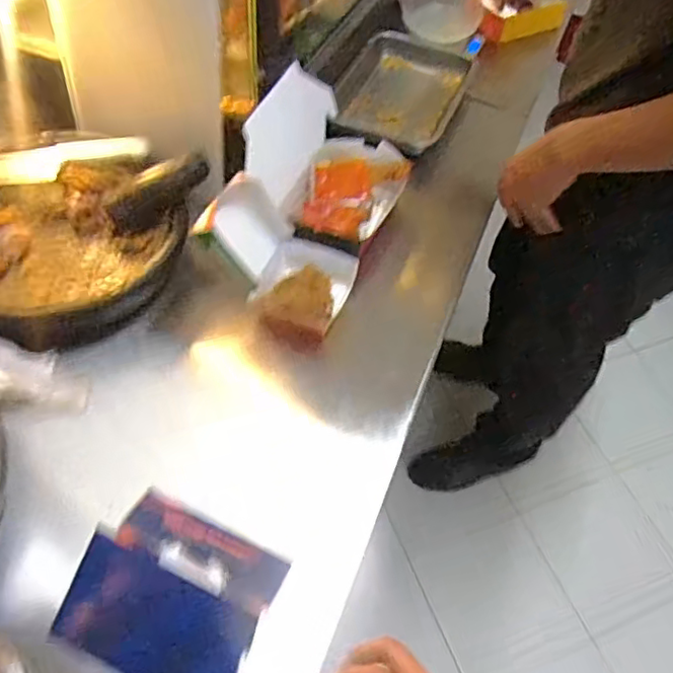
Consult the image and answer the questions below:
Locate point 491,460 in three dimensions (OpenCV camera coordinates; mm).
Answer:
(388, 312, 1565)

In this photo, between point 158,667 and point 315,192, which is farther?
point 315,192

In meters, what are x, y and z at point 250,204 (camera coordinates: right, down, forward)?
(-0.104, -0.160, 0.754)

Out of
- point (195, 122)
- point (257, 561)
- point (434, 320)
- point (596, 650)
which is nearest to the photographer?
point (257, 561)

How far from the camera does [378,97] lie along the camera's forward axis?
1.095 metres

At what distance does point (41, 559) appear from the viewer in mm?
682

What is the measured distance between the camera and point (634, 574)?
1435 millimetres

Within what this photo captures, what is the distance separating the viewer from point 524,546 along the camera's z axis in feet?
4.953

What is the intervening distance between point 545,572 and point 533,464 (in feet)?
0.819

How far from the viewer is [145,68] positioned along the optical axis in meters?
0.879

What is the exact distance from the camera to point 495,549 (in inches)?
60.64

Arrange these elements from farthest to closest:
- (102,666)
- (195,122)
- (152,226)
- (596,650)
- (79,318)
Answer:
(596,650)
(195,122)
(152,226)
(79,318)
(102,666)

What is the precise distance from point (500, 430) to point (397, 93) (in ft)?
2.836

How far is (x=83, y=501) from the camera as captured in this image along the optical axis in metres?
0.745

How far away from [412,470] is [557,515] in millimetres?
365

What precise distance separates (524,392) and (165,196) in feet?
3.463

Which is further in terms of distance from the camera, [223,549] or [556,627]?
[556,627]

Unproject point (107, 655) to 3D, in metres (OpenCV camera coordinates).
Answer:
(-0.205, 0.285, 0.558)

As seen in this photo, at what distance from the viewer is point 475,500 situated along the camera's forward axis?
1569 millimetres

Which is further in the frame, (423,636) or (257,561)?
(423,636)

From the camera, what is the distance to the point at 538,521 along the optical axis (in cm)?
152.0

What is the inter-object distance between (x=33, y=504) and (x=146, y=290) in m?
0.281

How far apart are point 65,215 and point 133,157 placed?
13.0 centimetres
